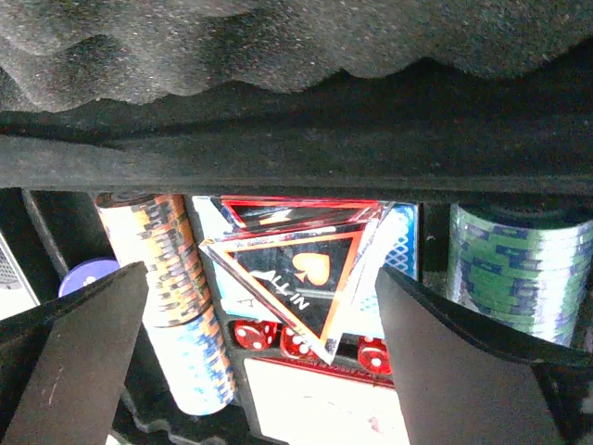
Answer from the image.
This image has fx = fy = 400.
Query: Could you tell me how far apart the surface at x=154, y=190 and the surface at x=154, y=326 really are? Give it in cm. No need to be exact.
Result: 9 cm
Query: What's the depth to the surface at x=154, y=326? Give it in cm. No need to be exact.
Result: 20 cm
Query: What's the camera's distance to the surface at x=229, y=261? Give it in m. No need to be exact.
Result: 0.16 m
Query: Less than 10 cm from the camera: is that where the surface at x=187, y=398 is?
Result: No
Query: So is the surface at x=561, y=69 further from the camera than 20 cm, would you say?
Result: No
